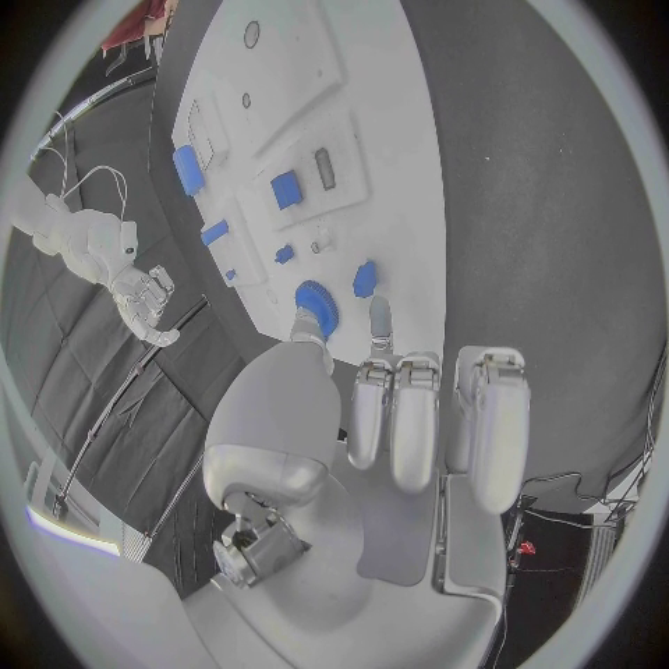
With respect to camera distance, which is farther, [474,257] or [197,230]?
[197,230]

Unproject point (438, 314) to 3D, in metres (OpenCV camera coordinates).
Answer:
(0.081, -0.013, 0.141)

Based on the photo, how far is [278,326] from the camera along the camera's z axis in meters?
0.322

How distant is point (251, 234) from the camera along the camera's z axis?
0.225 metres

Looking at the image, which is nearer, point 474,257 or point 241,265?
point 474,257

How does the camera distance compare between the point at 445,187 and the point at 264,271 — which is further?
the point at 264,271

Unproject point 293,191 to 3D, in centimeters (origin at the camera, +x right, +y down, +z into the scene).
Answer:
(-3.7, -9.3, 13.5)

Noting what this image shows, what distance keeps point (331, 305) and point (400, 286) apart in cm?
7.9

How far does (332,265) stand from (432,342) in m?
0.111

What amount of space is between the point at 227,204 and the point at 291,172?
0.434 feet

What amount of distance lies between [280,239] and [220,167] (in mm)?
125

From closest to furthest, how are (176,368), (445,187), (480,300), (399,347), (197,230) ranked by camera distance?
(445,187), (480,300), (399,347), (197,230), (176,368)

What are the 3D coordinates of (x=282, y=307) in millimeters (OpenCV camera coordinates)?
(-85, -33, 278)

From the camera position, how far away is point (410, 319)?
161 millimetres

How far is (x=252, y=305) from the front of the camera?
34.5 centimetres

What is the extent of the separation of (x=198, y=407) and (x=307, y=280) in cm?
115.8

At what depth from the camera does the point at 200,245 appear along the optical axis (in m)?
0.371

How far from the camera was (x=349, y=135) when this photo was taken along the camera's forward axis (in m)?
0.097

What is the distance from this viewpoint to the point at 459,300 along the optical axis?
128mm

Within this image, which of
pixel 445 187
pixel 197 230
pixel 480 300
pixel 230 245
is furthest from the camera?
pixel 197 230

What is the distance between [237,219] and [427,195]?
224 millimetres

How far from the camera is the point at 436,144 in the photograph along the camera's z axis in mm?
79

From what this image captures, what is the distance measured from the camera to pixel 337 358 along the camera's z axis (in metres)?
0.264
